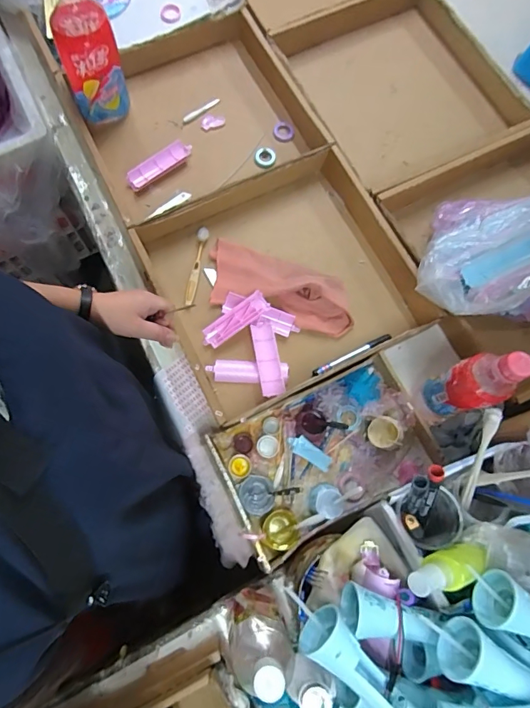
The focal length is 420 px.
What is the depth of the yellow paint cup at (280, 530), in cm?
59.0
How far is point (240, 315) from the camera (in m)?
0.66
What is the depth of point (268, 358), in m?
0.65
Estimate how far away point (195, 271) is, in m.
0.69
